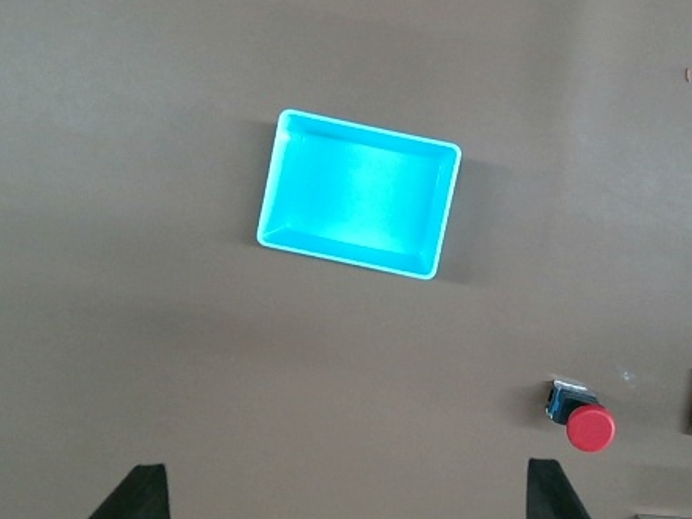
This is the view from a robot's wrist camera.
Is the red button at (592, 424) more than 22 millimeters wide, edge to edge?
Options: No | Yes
Yes

